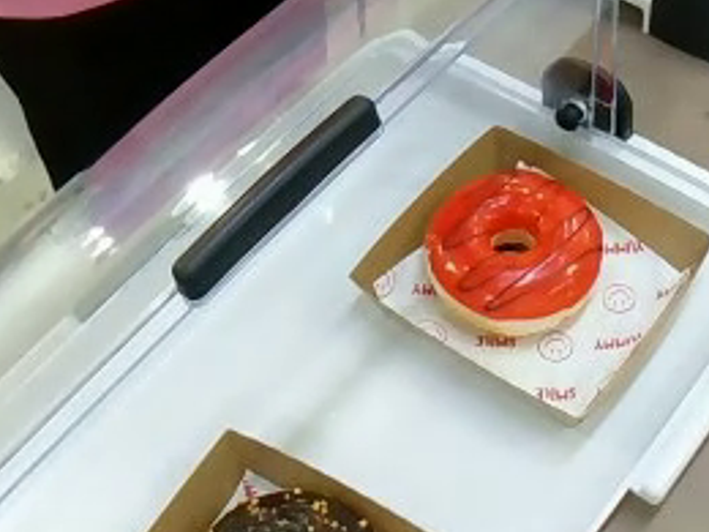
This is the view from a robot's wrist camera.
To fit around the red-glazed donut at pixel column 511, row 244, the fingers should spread 8.9 cm.
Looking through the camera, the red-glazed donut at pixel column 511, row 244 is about 51.2 cm away.
